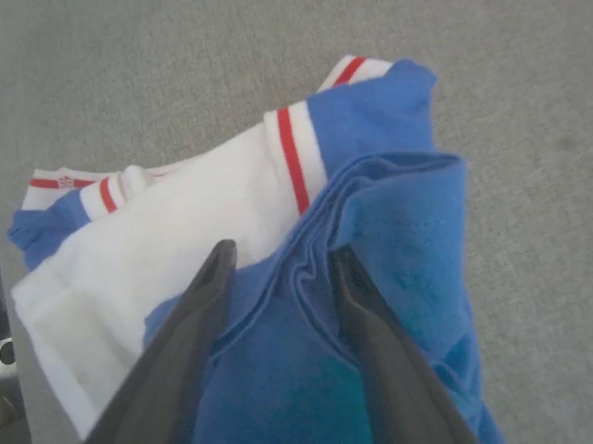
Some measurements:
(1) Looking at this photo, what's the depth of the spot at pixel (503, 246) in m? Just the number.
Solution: 0.132
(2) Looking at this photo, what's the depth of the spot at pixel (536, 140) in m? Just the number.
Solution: 0.142
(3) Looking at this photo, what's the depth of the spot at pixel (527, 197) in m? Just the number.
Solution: 0.137
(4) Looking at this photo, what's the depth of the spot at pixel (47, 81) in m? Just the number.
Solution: 0.159
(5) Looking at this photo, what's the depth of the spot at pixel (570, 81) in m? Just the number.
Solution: 0.151
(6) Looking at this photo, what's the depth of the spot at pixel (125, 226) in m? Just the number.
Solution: 0.122
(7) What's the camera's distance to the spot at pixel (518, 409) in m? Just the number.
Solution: 0.121
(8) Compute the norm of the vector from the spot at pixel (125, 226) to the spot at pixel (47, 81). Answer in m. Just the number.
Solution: 0.115
